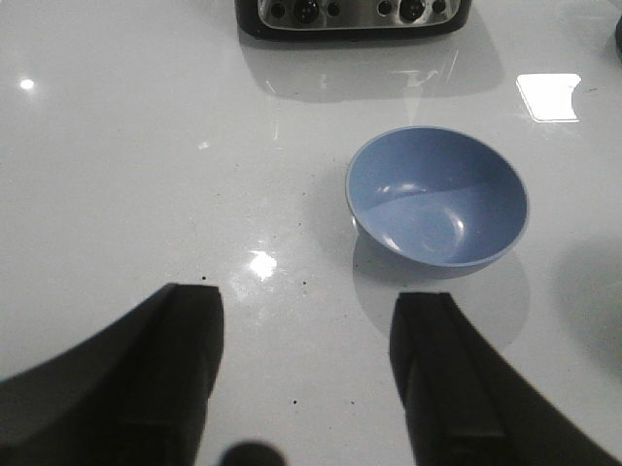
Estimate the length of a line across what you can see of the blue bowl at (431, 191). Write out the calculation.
Real size: about 13.2 cm
Edge pixels: (349, 168), (524, 226)
Size in pixels = sqrt((524 - 349)^2 + (226 - 168)^2) = 184 px
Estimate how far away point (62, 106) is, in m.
0.487
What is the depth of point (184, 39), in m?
0.561
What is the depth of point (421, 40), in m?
0.566
